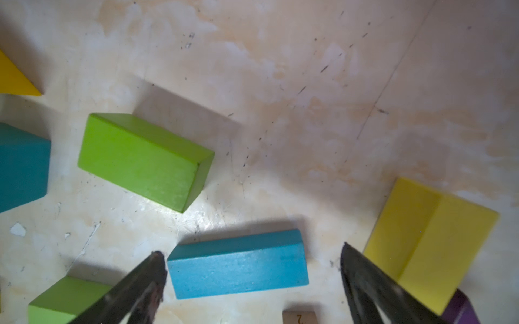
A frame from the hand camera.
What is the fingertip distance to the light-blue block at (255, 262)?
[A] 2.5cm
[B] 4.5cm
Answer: A
